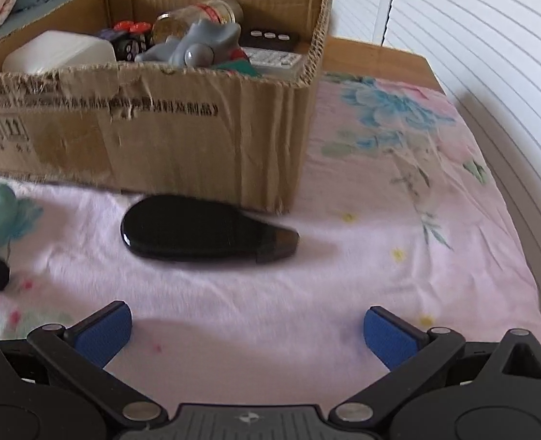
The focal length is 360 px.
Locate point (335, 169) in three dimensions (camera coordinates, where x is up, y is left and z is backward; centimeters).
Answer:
(3.1, -4.0, -21.7)

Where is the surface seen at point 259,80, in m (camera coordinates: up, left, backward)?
(0.053, 0.004, -0.130)

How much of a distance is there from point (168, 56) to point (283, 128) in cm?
11.6

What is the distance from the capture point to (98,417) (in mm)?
50

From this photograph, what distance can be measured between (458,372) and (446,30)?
0.532 m

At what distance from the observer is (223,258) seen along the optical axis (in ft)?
0.533

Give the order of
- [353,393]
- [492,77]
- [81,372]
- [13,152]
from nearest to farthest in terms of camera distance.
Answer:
[81,372], [353,393], [13,152], [492,77]

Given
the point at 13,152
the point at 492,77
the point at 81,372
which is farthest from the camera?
the point at 492,77

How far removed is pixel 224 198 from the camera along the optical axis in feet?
0.589

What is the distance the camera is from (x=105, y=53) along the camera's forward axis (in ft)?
0.711

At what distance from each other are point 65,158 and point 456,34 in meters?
0.512

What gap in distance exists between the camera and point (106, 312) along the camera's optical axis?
0.357 ft

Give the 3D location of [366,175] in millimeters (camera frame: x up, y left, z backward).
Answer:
(27, -59, -215)

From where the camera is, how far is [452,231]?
0.609 feet

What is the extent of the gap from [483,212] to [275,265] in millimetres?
138

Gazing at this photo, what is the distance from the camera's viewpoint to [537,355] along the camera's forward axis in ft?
0.218

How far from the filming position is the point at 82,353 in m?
0.088

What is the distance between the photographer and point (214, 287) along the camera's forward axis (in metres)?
0.158

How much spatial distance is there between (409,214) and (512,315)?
0.268 feet

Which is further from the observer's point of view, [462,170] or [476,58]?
[476,58]

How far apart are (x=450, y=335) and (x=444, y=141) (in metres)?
0.204

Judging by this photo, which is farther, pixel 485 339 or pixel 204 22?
pixel 204 22

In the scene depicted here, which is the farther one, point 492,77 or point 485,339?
point 492,77
